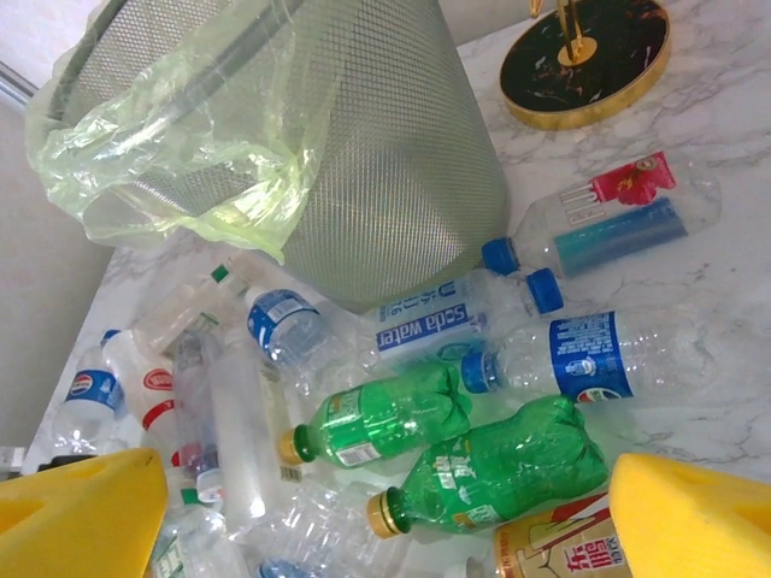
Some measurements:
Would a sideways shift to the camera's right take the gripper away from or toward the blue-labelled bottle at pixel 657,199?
toward
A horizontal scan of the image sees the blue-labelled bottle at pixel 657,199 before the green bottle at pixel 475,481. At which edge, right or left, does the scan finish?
left
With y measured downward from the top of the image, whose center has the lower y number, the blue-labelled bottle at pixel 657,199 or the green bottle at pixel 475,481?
the blue-labelled bottle
